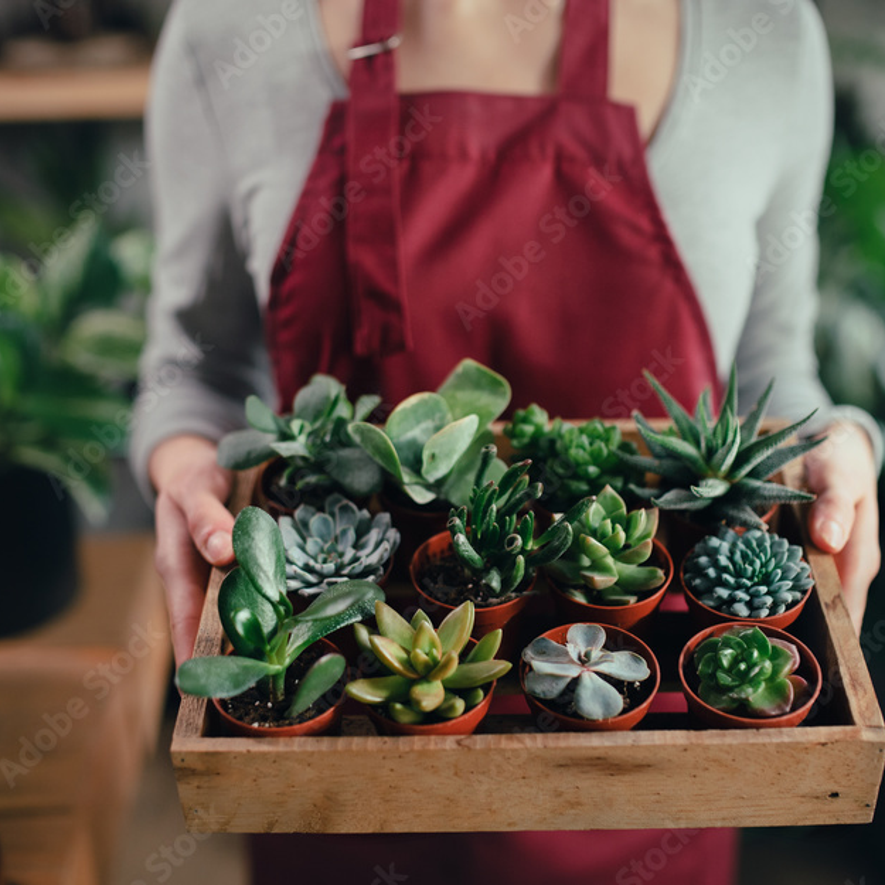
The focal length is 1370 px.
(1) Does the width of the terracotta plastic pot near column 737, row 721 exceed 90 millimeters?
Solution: nope
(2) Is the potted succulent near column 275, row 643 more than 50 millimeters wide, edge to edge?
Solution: yep
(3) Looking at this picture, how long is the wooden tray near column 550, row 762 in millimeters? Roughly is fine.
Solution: 291 millimeters
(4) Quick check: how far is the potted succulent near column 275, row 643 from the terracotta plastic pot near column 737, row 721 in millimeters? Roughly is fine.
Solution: 195 millimeters
